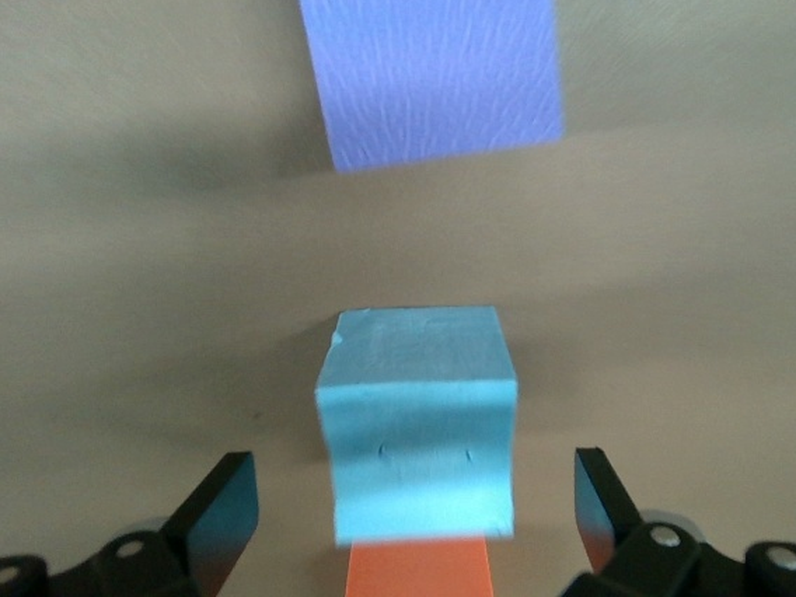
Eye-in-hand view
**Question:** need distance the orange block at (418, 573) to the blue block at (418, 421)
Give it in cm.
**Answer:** 11.8 centimetres.

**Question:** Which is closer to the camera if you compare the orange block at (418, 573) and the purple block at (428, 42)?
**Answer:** The purple block.

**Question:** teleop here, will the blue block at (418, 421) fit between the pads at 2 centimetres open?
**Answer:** Nope.

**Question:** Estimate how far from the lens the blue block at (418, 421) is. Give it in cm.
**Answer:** 15.6 centimetres.

